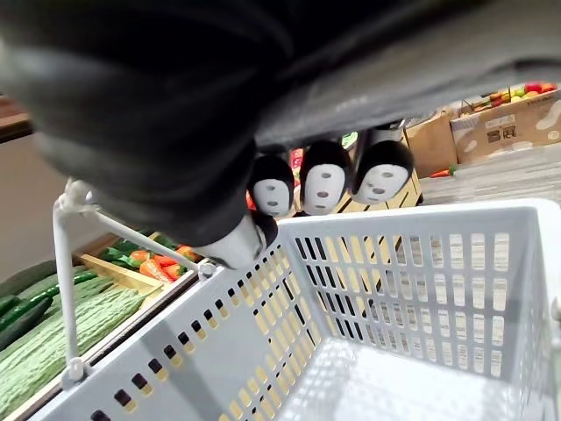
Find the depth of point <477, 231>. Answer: 20.6 centimetres.
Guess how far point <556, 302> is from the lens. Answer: 10.8 centimetres.
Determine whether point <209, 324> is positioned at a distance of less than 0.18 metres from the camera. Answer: No.
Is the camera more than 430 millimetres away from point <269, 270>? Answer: No.
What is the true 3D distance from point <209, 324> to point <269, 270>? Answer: 8.9 centimetres.
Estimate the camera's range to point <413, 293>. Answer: 26.8 centimetres.
